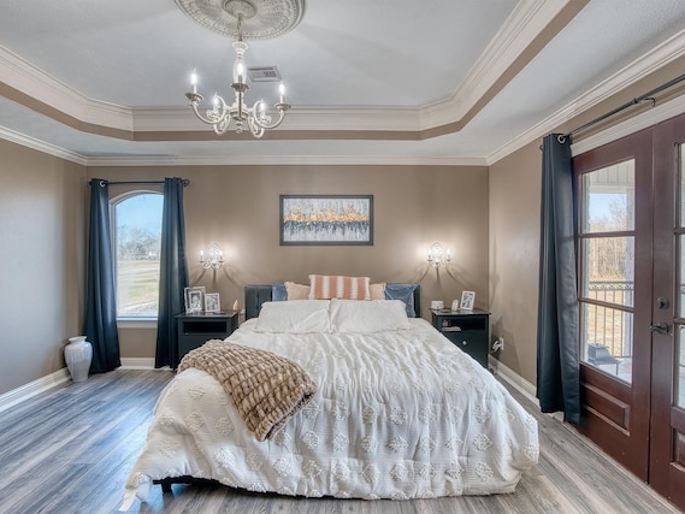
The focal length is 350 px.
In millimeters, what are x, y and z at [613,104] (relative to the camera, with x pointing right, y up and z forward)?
(1823, 1028, 2294)

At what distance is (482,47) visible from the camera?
2373 mm

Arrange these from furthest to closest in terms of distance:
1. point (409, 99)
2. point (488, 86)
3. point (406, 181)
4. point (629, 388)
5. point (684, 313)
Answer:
point (406, 181)
point (409, 99)
point (488, 86)
point (629, 388)
point (684, 313)

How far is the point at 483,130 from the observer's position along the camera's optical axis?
10.5ft

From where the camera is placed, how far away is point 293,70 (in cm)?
269

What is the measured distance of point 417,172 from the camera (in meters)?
4.11

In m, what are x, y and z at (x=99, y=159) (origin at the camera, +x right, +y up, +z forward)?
(-2.84, 1.14, 4.09)

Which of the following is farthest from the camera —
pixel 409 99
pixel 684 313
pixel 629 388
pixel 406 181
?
pixel 406 181

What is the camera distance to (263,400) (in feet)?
6.19

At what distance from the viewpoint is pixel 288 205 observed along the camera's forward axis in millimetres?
4113

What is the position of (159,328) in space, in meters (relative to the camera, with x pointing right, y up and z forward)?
(-2.07, -0.81, 3.96)

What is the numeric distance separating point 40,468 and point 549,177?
13.5 ft

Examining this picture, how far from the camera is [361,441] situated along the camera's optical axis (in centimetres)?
191

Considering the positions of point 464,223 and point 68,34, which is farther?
point 464,223

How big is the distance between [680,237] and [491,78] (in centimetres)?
157

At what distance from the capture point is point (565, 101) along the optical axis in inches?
103

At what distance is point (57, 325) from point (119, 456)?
212 cm

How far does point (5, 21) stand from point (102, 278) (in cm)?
259

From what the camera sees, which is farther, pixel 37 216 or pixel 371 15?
pixel 37 216

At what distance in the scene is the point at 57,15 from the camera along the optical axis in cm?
209

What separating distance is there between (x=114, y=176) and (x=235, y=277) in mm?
1857

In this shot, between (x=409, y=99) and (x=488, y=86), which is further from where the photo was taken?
(x=409, y=99)

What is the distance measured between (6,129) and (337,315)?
343 centimetres
